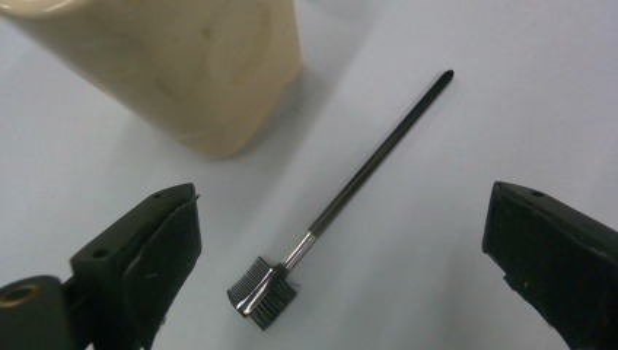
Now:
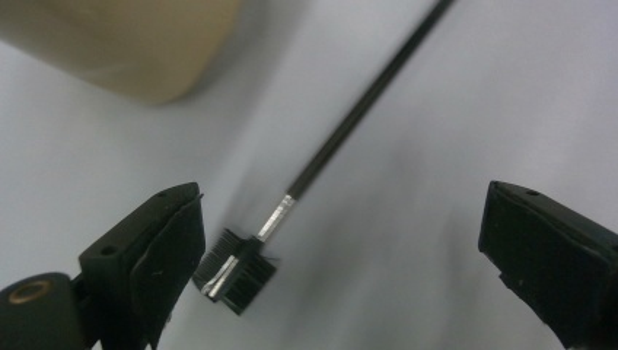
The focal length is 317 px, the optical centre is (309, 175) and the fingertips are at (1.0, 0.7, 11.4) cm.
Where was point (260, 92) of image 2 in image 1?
[292, 153]
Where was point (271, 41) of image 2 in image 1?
[303, 116]
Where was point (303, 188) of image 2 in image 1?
[323, 227]
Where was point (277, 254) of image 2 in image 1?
[298, 280]
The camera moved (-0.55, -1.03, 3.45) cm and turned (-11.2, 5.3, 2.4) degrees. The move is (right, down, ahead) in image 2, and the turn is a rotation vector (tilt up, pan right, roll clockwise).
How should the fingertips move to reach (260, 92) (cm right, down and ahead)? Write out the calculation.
In image 1: (292, 153)
Lens distortion: small
Corrected for the turn = (292, 153) rotated by (11.2, -5.3, -2.4) degrees = (259, 90)
Parallax in y = 90 - 92 = -2 px, too small to triangulate
Depth ≈ 12.9 cm
Right of the camera = (x - centre x) × depth / focal length = (260 - 309) × 12.9 / 317 = -2.0 cm
Down from the camera = (y - centre y) × depth / focal length = (92 - 175) × 12.9 / 317 = -3.4 cm
Offset = (right, down, depth) - fingertips = (-2.0, -3.4, 12.9) - (1.0, 0.7, 11.4) = (-3.0, -4.1, 1.5) cm
Would the fingertips close on that exact spot? no
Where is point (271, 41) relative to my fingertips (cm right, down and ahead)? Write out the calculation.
In image 1: (303, 116)
Lens distortion: small
Corrected for the turn = (303, 116) rotated by (11.2, -5.3, -2.4) degrees = (268, 49)
Parallax in y = 49 - 41 = 8 px, too small to triangulate
Depth ≈ 13.0 cm
Right of the camera = (x - centre x) × depth / focal length = (271 - 309) × 13.0 / 317 = -1.6 cm
Down from the camera = (y - centre y) × depth / focal length = (41 - 175) × 13.0 / 317 = -5.5 cm
Offset = (right, down, depth) - fingertips = (-1.6, -5.5, 13.0) - (1.0, 0.7, 11.4) = (-2.6, -6.2, 1.6) cm
Would the fingertips close on that exact spot? no
